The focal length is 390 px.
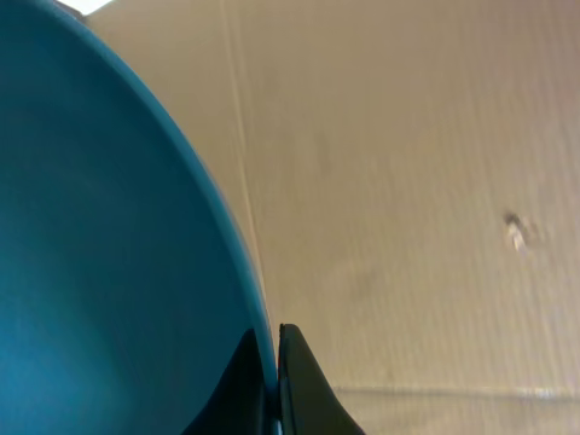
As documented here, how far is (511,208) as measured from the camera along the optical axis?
0.27 metres

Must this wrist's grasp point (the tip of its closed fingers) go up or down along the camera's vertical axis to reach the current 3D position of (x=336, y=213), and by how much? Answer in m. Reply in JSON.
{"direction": "up", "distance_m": 0.038}

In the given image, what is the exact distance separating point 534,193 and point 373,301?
13.2 centimetres

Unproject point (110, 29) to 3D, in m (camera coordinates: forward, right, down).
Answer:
(0.400, -0.191, -0.200)

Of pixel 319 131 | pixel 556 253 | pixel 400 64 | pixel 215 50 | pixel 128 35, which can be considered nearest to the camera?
pixel 556 253

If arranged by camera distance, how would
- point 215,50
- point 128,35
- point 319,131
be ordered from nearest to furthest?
point 319,131, point 215,50, point 128,35

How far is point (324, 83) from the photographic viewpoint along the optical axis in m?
0.31

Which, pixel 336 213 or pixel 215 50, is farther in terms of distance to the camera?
pixel 215 50

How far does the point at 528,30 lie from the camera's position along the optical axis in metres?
0.26

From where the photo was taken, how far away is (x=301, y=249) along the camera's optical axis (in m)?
0.33

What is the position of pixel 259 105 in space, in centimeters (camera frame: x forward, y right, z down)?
(33.7, -2.7, -9.6)

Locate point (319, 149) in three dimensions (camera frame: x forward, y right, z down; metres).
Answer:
(0.318, 0.023, -0.055)

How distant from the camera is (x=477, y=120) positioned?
0.28 m

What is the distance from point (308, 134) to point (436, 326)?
0.17 metres

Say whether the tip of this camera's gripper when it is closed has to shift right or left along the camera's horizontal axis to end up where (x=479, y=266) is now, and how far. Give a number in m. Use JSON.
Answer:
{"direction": "right", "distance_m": 0.137}

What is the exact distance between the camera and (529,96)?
26.5 centimetres

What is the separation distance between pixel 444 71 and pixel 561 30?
0.07 meters

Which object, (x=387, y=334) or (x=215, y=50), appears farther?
(x=215, y=50)

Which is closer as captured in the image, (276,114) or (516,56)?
(516,56)

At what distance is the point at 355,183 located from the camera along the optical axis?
30.9 centimetres

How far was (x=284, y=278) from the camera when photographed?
337mm

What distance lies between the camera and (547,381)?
0.27 meters

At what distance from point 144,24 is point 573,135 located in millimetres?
376

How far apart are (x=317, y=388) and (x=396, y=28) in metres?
0.29

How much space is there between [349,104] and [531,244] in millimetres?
159

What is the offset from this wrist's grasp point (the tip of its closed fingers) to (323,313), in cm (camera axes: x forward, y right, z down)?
(23.1, 3.4, 4.5)

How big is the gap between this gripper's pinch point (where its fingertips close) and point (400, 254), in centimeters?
22.3
